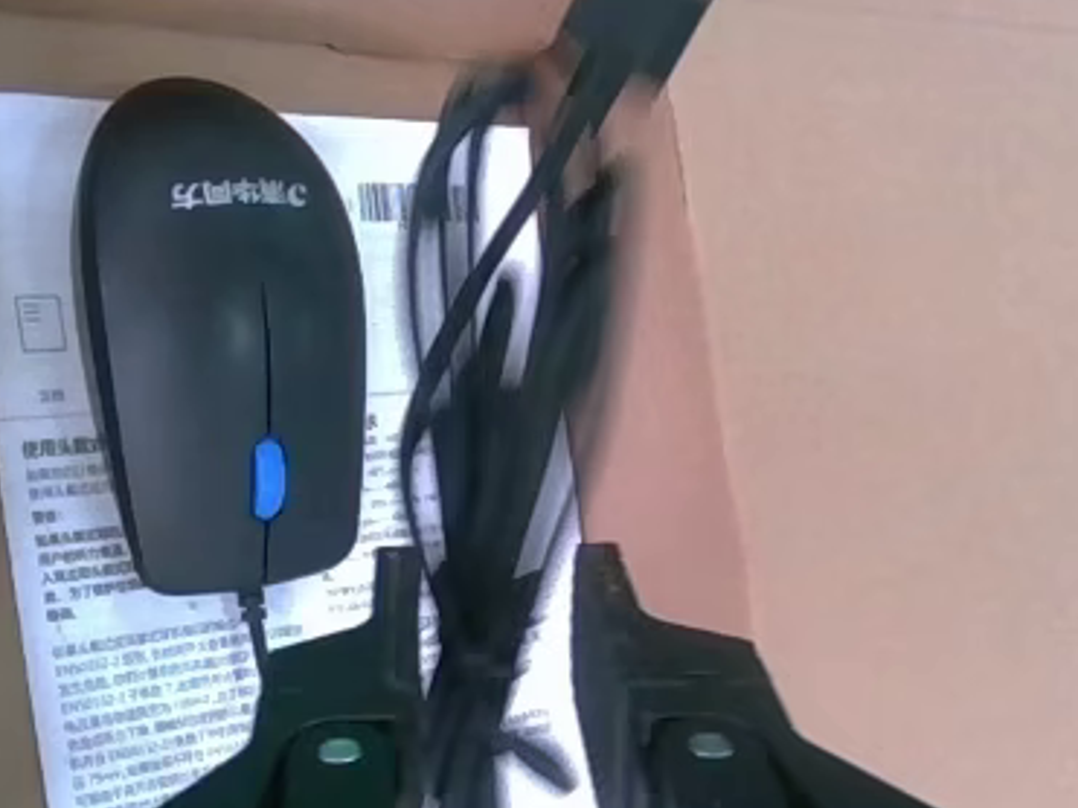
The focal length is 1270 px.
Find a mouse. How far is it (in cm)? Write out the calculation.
Pixel: (216, 344)
Edge pixels: (207, 82), (241, 598)
Size in the image = sqrt((241 - 207)^2 + (598 - 82)^2) = 517 px
True size: about 10.2 cm
Depth = focal length * true size / size in the image = 1270 * 10.2 / 517 = 25.1 cm
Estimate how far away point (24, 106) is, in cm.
25.7
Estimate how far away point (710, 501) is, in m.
0.302
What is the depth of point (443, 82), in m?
0.307
